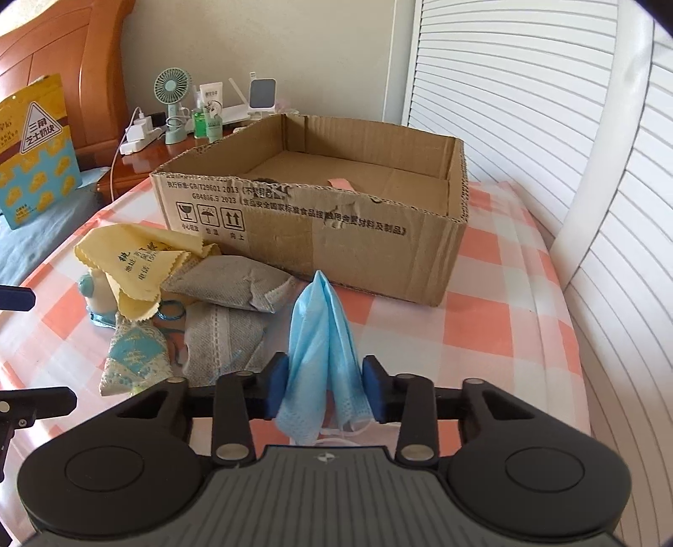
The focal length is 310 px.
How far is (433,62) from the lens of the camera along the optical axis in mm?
624

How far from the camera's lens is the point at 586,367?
0.823 ft

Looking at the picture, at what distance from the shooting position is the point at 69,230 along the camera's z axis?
0.500 metres

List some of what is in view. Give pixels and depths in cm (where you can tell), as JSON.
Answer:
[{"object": "open cardboard box", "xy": [337, 236], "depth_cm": 21.0}, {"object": "yellow snack bag", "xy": [38, 152]}, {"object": "blue face mask", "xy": [320, 337], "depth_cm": 13.7}]

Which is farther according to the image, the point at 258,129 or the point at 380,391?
the point at 258,129

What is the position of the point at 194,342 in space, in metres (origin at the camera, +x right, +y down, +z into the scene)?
(-0.080, 0.033, 0.178)

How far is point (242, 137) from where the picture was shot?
33.7cm

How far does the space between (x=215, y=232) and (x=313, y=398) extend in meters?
0.175

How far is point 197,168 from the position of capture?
0.283 metres

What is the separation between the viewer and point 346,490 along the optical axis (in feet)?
0.154

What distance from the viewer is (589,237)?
24.6 centimetres

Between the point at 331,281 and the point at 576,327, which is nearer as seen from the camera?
the point at 331,281

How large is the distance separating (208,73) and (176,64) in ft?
0.385

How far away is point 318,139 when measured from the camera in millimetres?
411

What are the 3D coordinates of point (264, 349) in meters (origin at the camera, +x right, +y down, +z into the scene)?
(-0.040, 0.040, 0.203)

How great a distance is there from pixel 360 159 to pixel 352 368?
0.352 meters

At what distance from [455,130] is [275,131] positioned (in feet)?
1.405

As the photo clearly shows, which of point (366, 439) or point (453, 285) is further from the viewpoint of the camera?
point (453, 285)
